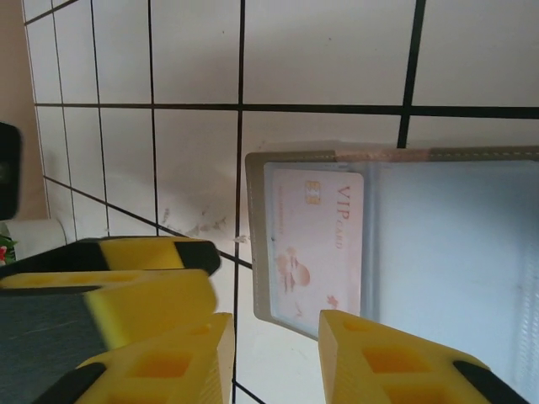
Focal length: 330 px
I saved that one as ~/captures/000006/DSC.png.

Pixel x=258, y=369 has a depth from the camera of 23.0 cm.
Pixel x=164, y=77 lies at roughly 24.7 cm from the camera.
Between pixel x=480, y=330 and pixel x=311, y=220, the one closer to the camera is pixel x=480, y=330.
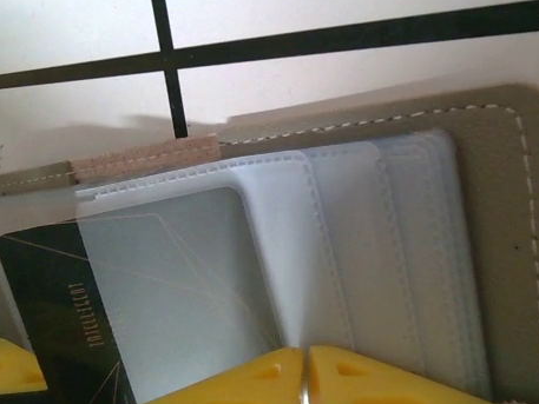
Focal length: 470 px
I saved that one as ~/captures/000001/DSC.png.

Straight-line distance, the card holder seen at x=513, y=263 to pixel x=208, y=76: 6.3 cm.
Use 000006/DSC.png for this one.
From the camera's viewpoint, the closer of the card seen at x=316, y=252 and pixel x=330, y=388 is pixel x=330, y=388.
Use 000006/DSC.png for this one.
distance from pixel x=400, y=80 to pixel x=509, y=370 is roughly 11.9 cm
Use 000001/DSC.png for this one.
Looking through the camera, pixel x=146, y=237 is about 9.5 cm away.
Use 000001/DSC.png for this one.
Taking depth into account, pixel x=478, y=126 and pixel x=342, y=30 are 2.6 cm apart.
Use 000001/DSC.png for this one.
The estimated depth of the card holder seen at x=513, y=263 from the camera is 6.5 cm.
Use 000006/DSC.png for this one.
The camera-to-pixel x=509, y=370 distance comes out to 12.0 cm.
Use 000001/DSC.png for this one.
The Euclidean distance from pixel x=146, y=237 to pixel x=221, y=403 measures 3.8 cm.
